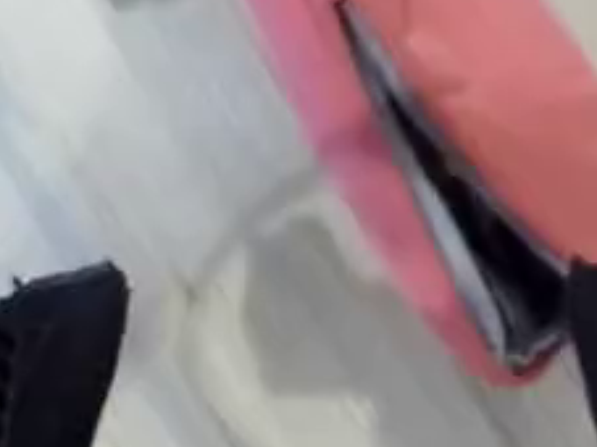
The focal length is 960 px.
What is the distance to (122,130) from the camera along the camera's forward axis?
0.380 metres

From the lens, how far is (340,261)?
1.217 feet

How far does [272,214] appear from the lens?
0.373m

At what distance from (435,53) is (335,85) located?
0.032 meters

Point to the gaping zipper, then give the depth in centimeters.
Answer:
(440, 219), 27.6 centimeters

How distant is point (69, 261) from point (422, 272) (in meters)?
0.167

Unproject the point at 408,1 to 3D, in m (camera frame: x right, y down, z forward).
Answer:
(0.033, -0.067, 0.287)

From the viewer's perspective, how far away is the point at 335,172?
0.293 metres

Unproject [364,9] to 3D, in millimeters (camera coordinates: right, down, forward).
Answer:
(18, -59, 264)

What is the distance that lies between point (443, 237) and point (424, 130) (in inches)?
1.27

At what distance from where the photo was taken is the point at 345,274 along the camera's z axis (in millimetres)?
371

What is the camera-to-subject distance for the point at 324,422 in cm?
38.1

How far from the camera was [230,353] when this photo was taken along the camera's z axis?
385 mm

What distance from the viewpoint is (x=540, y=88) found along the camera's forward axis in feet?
0.983
